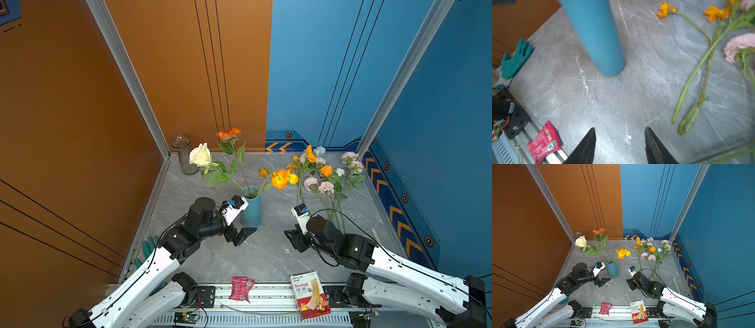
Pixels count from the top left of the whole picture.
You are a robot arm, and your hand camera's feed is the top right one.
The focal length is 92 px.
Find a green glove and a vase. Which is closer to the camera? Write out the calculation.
Green glove: at (516, 59), depth ≈ 39.9 cm
Vase: at (600, 35), depth ≈ 17.4 cm
Comparison: 17.4 < 39.9
Closer to the camera: vase
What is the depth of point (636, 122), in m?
0.24
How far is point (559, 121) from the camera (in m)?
0.28
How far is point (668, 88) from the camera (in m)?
0.26
